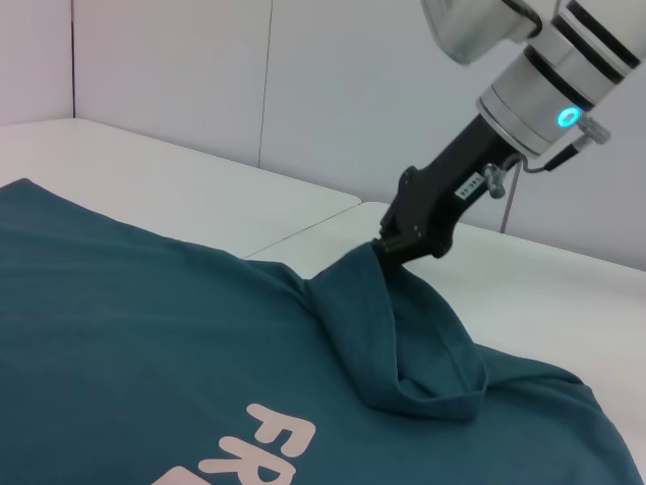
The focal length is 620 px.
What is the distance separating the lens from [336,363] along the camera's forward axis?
45.8 cm

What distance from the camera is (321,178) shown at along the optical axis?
931mm

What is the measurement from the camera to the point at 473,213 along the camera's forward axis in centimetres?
83.8

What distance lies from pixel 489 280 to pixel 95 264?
0.397 meters

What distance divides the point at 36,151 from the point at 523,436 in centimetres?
77.1

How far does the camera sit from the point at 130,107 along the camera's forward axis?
1064 mm

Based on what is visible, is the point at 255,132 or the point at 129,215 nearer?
the point at 129,215

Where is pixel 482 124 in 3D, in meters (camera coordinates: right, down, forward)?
(0.116, -0.086, 0.456)

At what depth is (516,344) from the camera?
533mm

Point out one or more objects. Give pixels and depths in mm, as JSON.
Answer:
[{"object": "sleeve", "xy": [395, 334], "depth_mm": 488}]

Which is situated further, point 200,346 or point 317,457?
point 200,346

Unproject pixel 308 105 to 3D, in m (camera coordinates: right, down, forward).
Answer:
(-0.021, -0.200, 0.906)

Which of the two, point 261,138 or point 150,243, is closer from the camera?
point 150,243

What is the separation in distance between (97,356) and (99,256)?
0.566ft

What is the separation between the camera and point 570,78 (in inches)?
16.27

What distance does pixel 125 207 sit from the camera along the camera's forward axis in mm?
725

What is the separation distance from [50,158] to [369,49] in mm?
466

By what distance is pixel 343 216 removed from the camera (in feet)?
2.623
